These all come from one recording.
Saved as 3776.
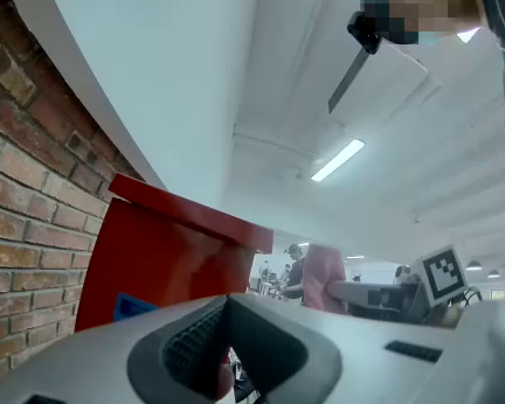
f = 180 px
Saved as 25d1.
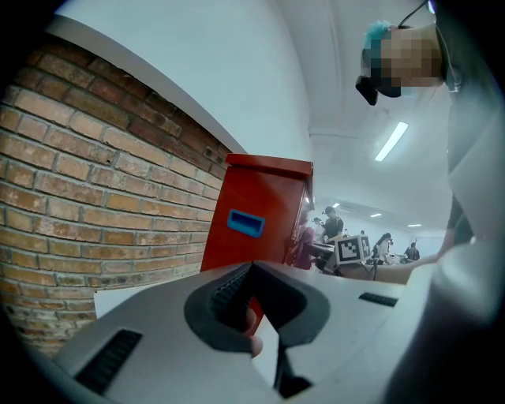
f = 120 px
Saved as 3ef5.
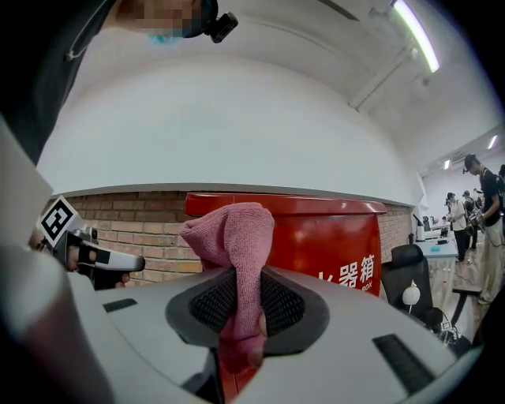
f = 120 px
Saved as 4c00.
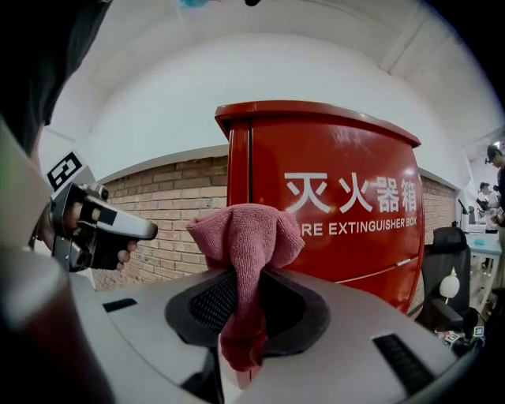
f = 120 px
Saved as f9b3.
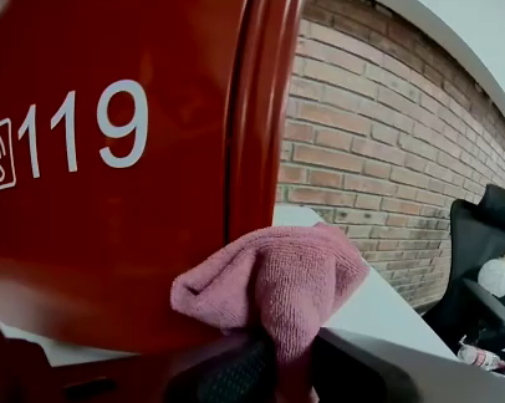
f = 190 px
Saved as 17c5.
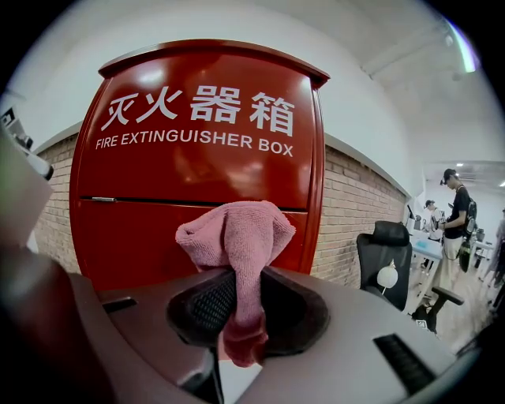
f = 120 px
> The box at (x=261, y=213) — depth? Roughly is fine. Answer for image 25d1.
Depth: 0.2 m.
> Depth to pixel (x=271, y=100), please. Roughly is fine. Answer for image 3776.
Roughly 2.1 m from the viewpoint.
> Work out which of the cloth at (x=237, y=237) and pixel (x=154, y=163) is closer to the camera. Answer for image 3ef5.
The cloth at (x=237, y=237), by the look of it.
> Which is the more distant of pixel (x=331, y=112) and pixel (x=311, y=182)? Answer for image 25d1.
The more distant is pixel (x=331, y=112).
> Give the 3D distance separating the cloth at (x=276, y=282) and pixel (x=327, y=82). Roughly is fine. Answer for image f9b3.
My estimate is 0.6 m.
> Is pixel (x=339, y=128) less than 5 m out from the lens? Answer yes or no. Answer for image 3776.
yes
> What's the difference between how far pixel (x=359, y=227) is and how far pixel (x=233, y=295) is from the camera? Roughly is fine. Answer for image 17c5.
Looks like 0.7 m.
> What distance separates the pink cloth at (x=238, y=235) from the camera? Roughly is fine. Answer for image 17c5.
0.1 m.
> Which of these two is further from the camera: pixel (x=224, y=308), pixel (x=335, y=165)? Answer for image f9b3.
Pixel (x=335, y=165) is the more distant one.
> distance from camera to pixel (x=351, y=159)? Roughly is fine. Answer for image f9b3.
Close to 0.5 m.
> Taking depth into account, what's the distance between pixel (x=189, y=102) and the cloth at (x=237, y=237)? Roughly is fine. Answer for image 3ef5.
roughly 0.8 m
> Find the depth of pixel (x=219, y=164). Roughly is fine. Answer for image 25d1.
Somewhere near 0.6 m.
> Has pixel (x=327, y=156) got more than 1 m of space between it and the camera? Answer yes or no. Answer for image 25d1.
yes
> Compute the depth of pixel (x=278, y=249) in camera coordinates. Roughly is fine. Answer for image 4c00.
It's roughly 0.1 m from the lens.
